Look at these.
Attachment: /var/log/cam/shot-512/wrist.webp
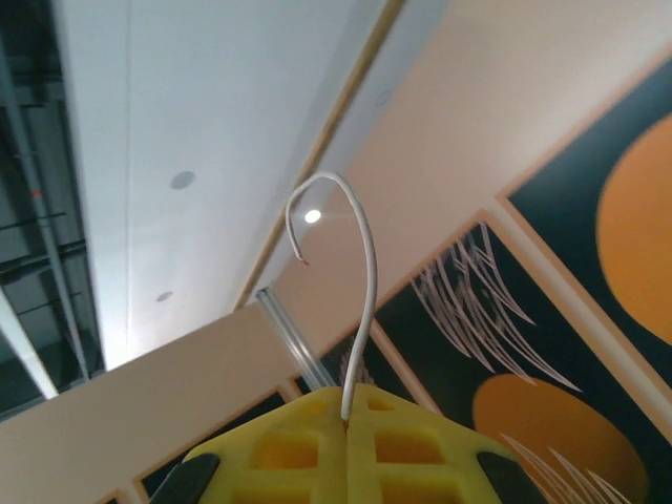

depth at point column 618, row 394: 18.9 inches
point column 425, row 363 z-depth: 27.7 inches
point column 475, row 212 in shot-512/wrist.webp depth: 21.1 inches
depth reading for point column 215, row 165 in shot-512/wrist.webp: 90.9 inches
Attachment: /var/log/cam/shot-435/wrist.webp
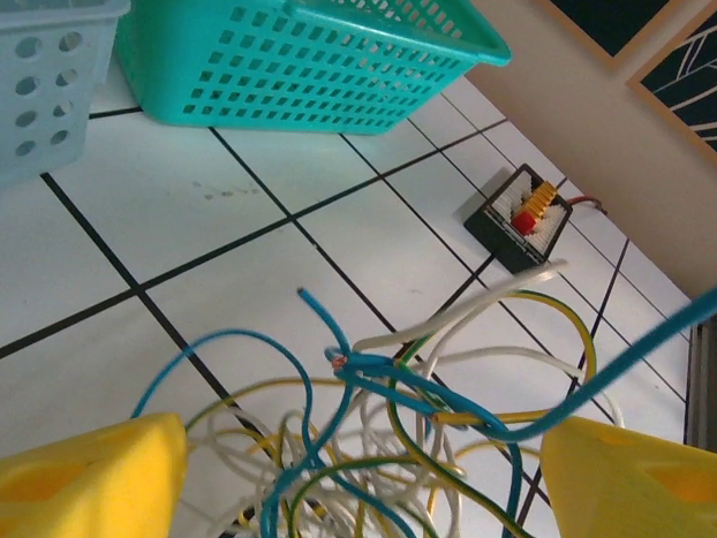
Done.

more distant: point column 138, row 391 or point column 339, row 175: point column 339, row 175
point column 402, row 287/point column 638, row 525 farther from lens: point column 402, row 287
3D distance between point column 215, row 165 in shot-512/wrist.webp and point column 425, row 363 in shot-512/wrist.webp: 76.0 inches
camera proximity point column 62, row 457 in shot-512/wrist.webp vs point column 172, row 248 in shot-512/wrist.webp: point column 62, row 457 in shot-512/wrist.webp
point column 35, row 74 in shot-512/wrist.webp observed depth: 69.2 inches
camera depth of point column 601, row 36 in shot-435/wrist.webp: 20.8 inches
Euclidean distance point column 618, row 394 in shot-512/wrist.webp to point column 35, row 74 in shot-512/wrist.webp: 89.2 inches
